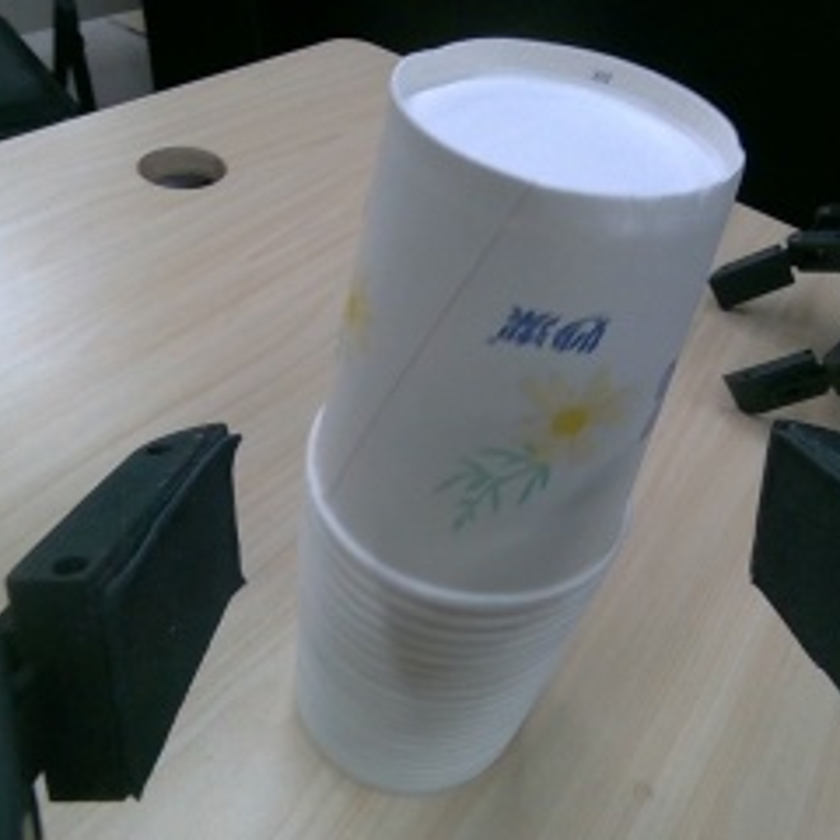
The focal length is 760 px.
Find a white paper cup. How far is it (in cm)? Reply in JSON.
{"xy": [425, 656], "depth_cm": 16.1}
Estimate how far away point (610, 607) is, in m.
0.27
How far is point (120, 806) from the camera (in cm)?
20.4
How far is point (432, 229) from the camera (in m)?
0.09
